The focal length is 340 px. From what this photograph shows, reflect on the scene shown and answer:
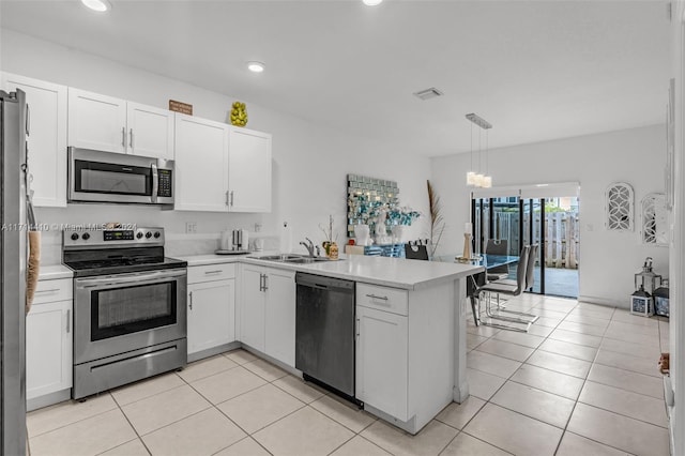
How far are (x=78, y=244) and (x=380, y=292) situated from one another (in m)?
2.47

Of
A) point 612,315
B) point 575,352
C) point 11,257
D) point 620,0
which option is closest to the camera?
point 11,257

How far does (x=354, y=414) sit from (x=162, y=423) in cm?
121

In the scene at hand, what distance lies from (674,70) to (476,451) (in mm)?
2151

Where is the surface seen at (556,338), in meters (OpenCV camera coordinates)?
(2.35, 1.22, 3.72)

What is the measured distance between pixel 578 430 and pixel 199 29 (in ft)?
12.2

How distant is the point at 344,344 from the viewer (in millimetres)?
2266

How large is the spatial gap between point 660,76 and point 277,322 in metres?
4.24

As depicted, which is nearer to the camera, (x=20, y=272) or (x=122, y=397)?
(x=20, y=272)

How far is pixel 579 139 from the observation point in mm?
5449

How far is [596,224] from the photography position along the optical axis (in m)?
5.35

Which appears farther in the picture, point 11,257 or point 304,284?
point 304,284

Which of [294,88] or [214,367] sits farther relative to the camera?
[294,88]

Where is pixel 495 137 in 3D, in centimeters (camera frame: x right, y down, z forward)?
(249, -148, 552)

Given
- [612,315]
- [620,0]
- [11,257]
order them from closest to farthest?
[11,257], [620,0], [612,315]

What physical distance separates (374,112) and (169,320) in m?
3.29

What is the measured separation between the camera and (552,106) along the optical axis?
13.3 ft

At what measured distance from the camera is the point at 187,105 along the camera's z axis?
3.37m

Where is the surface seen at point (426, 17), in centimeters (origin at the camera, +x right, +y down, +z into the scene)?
(58, -145, 233)

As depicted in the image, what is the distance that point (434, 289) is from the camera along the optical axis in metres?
2.17

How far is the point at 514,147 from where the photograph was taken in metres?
6.12

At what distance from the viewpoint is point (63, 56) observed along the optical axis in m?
2.74

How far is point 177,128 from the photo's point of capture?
3.09 metres
